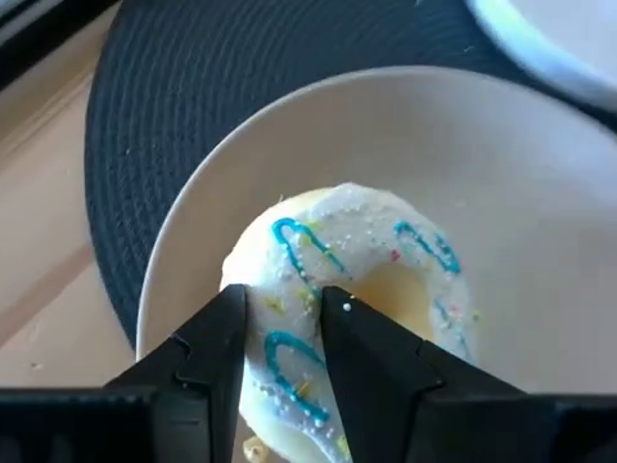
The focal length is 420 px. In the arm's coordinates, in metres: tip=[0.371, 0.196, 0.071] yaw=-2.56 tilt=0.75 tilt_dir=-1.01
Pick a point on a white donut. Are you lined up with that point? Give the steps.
White donut: at (365, 257)
Going straight down, the gripper lands at: (290, 308)
Offset right in the image ~ 0.019 m
Offset up in the image ~ 0.011 m
Image right, in the arm's axes = (cos(yaw), sin(yaw)) = (cos(-2.56), sin(-2.56)) = (-0.836, -0.549)
Image up, in the arm's axes = (-sin(yaw), cos(yaw)) = (0.549, -0.836)
Move = offset right * image right + offset up * image up = 0.019 * (-0.836, -0.549) + 0.011 * (0.549, -0.836) = (-0.010, -0.020) m
Goal = tip + move = (0.371, 0.196) + (-0.010, -0.020) = (0.361, 0.176) m
Length of the move = sqrt((-0.010)**2 + (-0.020)**2) = 0.022 m
Lined up (within 0.02 m)? 0.022 >= 0.02, so no
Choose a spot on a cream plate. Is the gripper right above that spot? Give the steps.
Cream plate: at (558, 269)
Going straight down, the gripper lands at: (290, 308)
Offset right in the image ~ 0.113 m
Offset up in the image ~ 0.026 m
Image right, in the arm's axes = (cos(yaw), sin(yaw)) = (cos(-2.56), sin(-2.56)) = (-0.836, -0.549)
Image up, in the arm's axes = (-sin(yaw), cos(yaw)) = (0.549, -0.836)
Move = offset right * image right + offset up * image up = 0.113 * (-0.836, -0.549) + 0.026 * (0.549, -0.836) = (-0.080, -0.084) m
Goal = tip + move = (0.371, 0.196) + (-0.080, -0.084) = (0.291, 0.112) m
Length of the move = sqrt((-0.080)**2 + (-0.084)**2) = 0.116 m
Lined up (within 0.02 m)? 0.116 >= 0.02, so no
